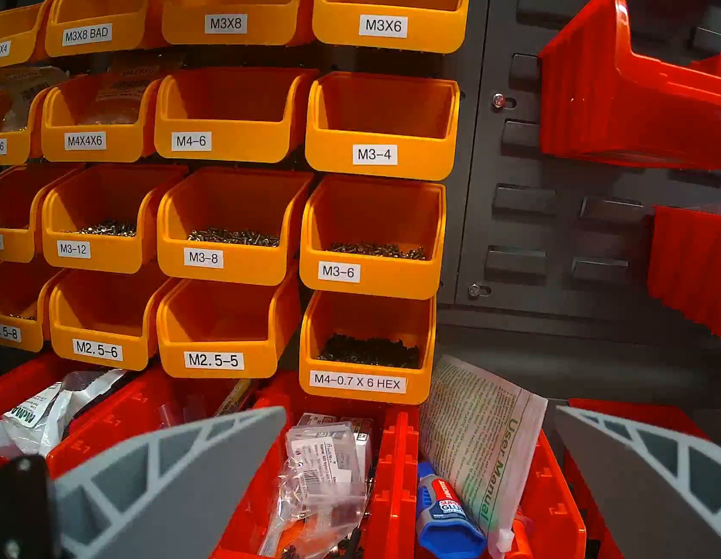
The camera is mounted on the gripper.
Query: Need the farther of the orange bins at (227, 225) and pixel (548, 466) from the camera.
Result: orange bins at (227, 225)
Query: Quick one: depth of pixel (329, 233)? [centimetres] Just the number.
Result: 31.9
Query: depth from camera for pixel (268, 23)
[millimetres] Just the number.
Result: 249
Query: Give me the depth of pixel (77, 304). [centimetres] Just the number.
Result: 33.7
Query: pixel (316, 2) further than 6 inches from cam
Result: Yes
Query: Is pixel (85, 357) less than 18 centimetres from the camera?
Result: No
